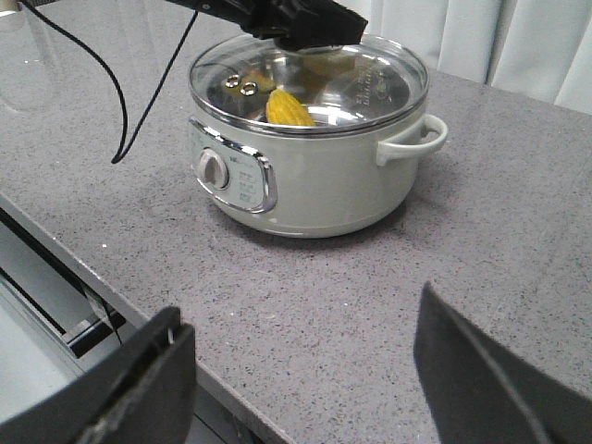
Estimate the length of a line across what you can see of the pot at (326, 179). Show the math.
Physical size ≈ 23.5 cm
Edge pixels: (190, 136), (446, 136)
Apparent size = 446 - 190 = 256 px
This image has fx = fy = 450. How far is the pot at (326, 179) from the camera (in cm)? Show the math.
Depth = focal length · physical size / apparent size = 450 · 23.5 / 256 = 41.3 cm
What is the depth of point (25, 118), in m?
0.664
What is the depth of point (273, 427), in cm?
32.8
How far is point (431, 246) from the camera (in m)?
0.465
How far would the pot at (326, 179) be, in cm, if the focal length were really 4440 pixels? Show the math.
Depth = focal length · physical size / apparent size = 4440 · 23.5 / 256 = 407.6 cm
